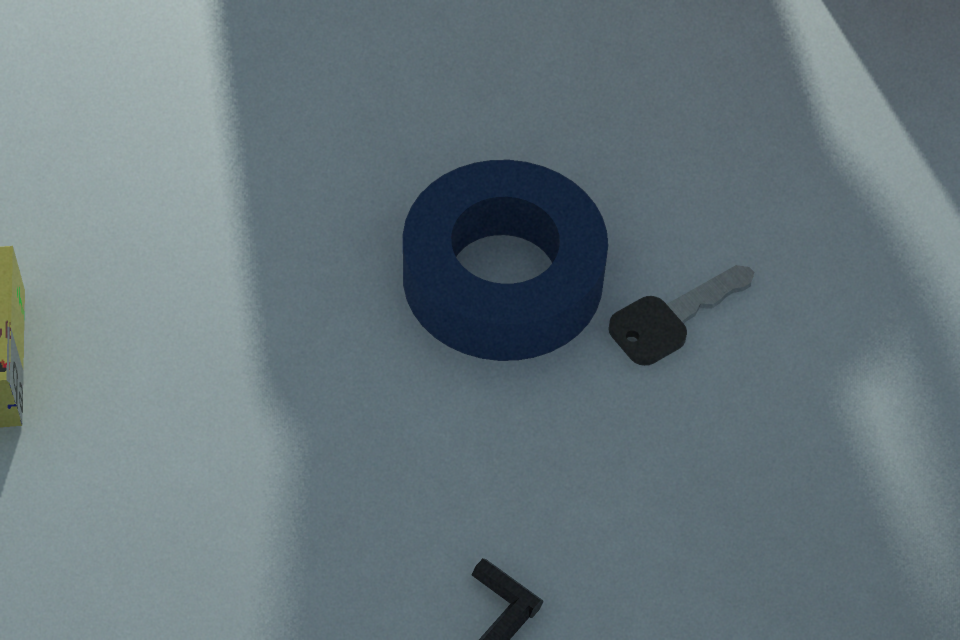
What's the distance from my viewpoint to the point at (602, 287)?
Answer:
59.5 cm
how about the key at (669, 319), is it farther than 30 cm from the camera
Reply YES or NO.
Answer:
YES
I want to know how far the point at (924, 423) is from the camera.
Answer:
57.7 cm
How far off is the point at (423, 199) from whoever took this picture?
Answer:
59.5 cm
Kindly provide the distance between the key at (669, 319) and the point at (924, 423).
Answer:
8.0 cm
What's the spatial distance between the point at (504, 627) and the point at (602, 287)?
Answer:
11.6 cm
